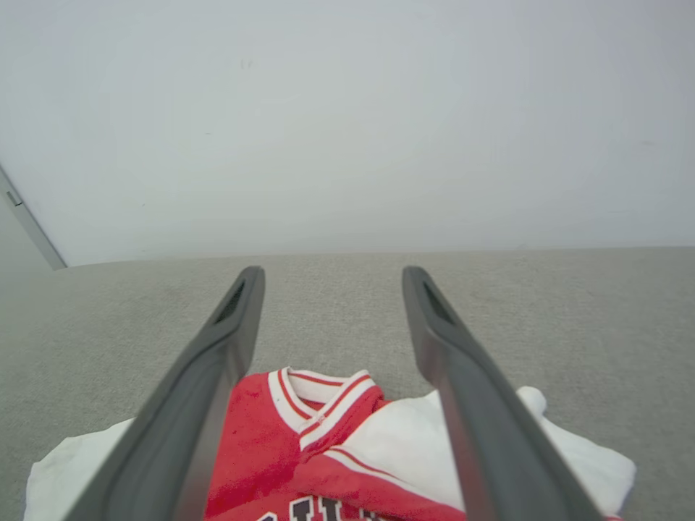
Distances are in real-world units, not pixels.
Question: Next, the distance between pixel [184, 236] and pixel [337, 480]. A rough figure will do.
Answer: Around 66 cm.

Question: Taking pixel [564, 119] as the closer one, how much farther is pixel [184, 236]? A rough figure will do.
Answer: Around 25 cm.

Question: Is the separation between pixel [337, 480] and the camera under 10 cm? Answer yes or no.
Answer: No.

